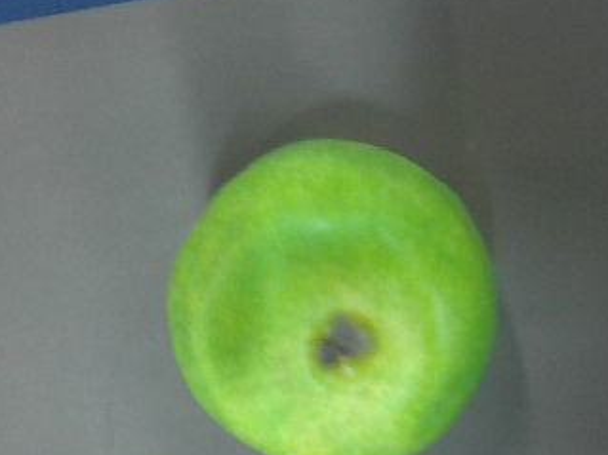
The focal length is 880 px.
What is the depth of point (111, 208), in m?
0.254
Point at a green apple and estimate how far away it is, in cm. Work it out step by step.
Location: (334, 301)
Edge pixels: (248, 445), (422, 170)
Apparent size = √((422 − 248)² + (445 − 170)²) = 325 px
Real size ≈ 7.5 cm
Depth = focal length × real size ÷ apparent size = 880 × 7.5 ÷ 325 = 20.3 cm
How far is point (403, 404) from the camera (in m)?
0.191
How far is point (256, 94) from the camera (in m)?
0.248
